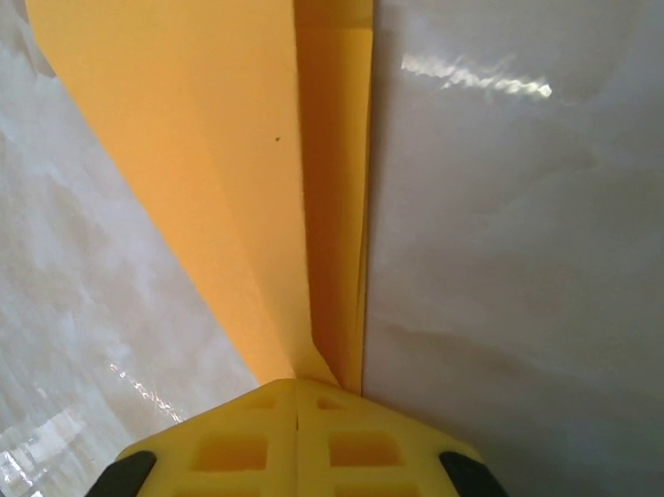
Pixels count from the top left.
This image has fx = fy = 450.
Project the fingertip-to-paper located at (173, 50) vector onto the approach axis: how long is it in millimetres? No need to be exact. Return JSON.
Answer:
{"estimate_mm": 21}
In the left-right direction, how far is the paper located at (173, 50) from the fingers in millimetres? No need to be exact. Return JSON. Count right as positive.
Answer:
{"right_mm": -24}
in gripper frame, up/down to the paper located at (173, 50) in millimetres? No need to be exact. Return JSON. Use signs: + is up.
Answer:
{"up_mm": 67}
